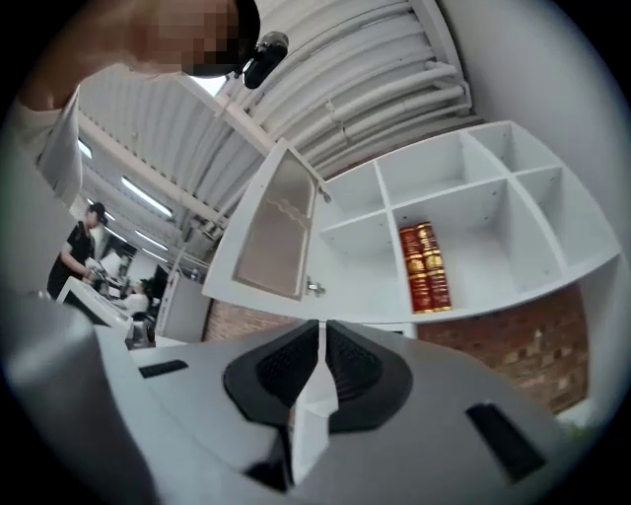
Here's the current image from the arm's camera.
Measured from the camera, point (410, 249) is 0.403 metres away.
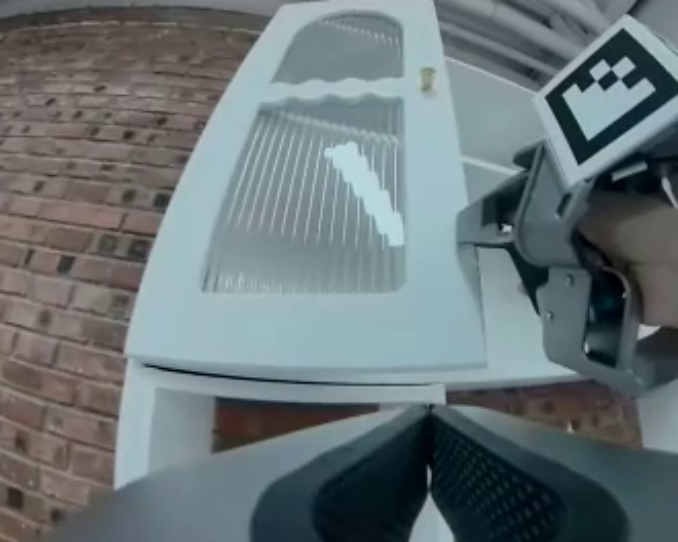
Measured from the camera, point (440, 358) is 0.219 metres away.
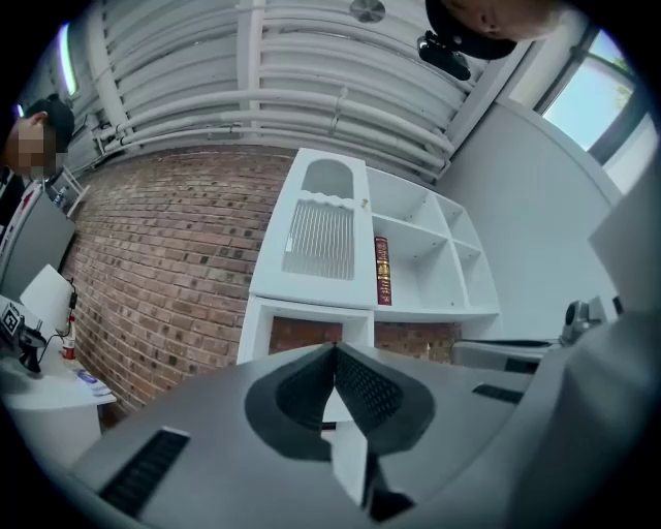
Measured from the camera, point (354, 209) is 0.486 metres away.
